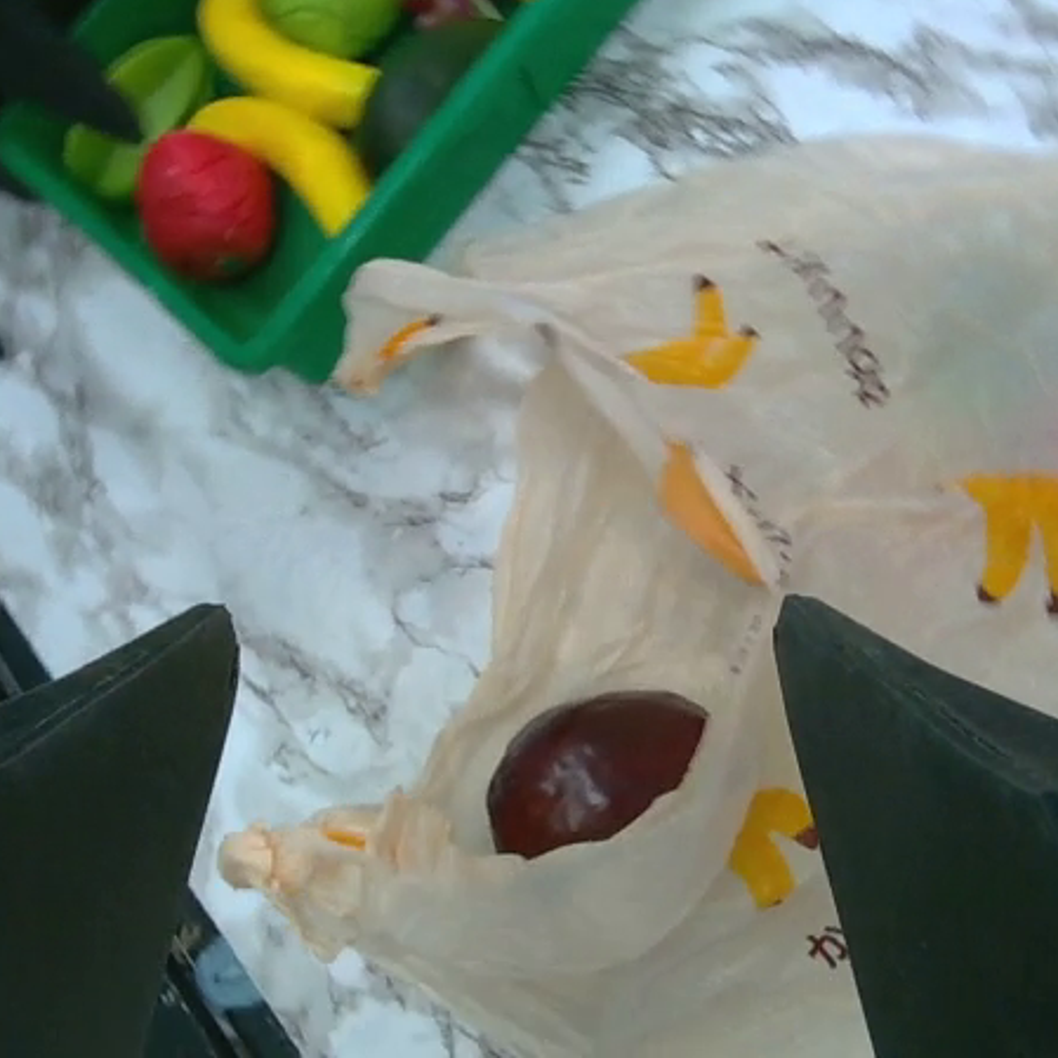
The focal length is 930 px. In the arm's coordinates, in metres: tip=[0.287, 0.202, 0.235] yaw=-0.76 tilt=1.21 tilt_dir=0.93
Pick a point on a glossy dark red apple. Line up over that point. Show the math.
Glossy dark red apple: pixel (585, 769)
Spot straight below the gripper: (683, 710)
Gap right in the picture: about -0.029 m
Gap up in the picture: about -0.018 m
Picture right, in the arm's axes = (cos(yaw), sin(yaw)) = (cos(-0.76), sin(-0.76)) = (0.725, -0.689)
Picture up, in the arm's axes = (-sin(yaw), cos(yaw)) = (0.689, 0.725)
Move = gap right * picture right + gap up * picture up = -0.029 * (0.725, -0.689) + (-0.018) * (0.689, 0.725) = (-0.033, 0.007) m
New position = tip + move = (0.287, 0.202) + (-0.033, 0.007) = (0.254, 0.209) m
Distance to move = sqrt((-0.033)^2 + 0.007^2) = 0.034 m
Lined up before moving (within 0.02 m)? 0.034 >= 0.02, so no
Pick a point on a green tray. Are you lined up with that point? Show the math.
Green tray: pixel (281, 316)
Spot straight below the gripper: (683, 710)
Gap right in the picture: about -0.158 m
Gap up in the picture: about 0.166 m
Picture right, in the arm's axes = (cos(yaw), sin(yaw)) = (cos(-0.76), sin(-0.76)) = (0.725, -0.689)
Picture up, in the arm's axes = (-sin(yaw), cos(yaw)) = (0.689, 0.725)
Move = gap right * picture right + gap up * picture up = -0.158 * (0.725, -0.689) + 0.166 * (0.689, 0.725) = (0.000, 0.229) m
New position = tip + move = (0.287, 0.202) + (0.000, 0.229) = (0.287, 0.431) m
Distance to move = sqrt(0.000^2 + 0.229^2) = 0.229 m
Lined up (within 0.02 m)? 0.229 >= 0.02, so no
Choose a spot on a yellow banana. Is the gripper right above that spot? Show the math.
Yellow banana: pixel (323, 86)
Spot straight below the gripper: (683, 710)
Gap right in the picture: about -0.161 m
Gap up in the picture: about 0.308 m
Picture right, in the arm's axes = (cos(yaw), sin(yaw)) = (cos(-0.76), sin(-0.76)) = (0.725, -0.689)
Picture up, in the arm's axes = (-sin(yaw), cos(yaw)) = (0.689, 0.725)
Move = gap right * picture right + gap up * picture up = -0.161 * (0.725, -0.689) + 0.308 * (0.689, 0.725) = (0.095, 0.334) m
New position = tip + move = (0.287, 0.202) + (0.095, 0.334) = (0.382, 0.536) m
Distance to move = sqrt(0.095^2 + 0.334^2) = 0.347 m
Lined up (within 0.02 m)? 0.347 >= 0.02, so no
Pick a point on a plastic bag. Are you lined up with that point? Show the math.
Plastic bag: pixel (950, 392)
Spot straight below the gripper: (683, 710)
Gap right in the picture: about 0.092 m
Gap up in the picture: about 0.089 m
Picture right, in the arm's axes = (cos(yaw), sin(yaw)) = (cos(-0.76), sin(-0.76)) = (0.725, -0.689)
Picture up, in the arm's axes = (-sin(yaw), cos(yaw)) = (0.689, 0.725)
Move = gap right * picture right + gap up * picture up = 0.092 * (0.725, -0.689) + 0.089 * (0.689, 0.725) = (0.128, 0.001) m
New position = tip + move = (0.287, 0.202) + (0.128, 0.001) = (0.415, 0.203) m
Distance to move = sqrt(0.128^2 + 0.001^2) = 0.128 m
Lined up (within 0.02 m)? 0.128 >= 0.02, so no
